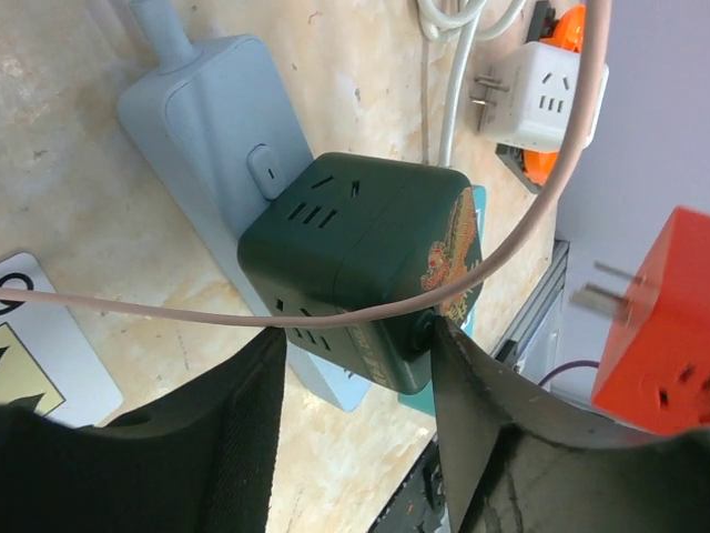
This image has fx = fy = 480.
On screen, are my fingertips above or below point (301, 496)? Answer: above
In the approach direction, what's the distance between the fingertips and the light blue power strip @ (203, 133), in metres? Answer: 0.034 m
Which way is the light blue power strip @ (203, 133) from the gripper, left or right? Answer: left
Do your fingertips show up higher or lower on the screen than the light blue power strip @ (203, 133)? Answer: lower
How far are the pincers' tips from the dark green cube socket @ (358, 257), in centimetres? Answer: 3.0 cm
